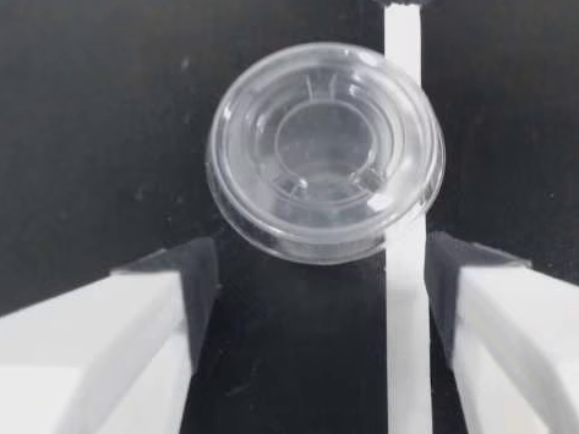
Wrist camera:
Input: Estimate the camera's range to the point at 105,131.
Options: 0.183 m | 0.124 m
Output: 0.183 m
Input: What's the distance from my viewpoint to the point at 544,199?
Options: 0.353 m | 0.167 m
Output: 0.167 m
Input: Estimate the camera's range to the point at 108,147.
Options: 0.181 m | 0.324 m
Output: 0.181 m
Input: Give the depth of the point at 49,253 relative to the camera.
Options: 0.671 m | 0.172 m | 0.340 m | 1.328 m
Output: 0.172 m
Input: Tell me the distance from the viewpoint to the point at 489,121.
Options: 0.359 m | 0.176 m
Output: 0.176 m
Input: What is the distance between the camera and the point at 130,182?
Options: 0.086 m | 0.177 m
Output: 0.177 m
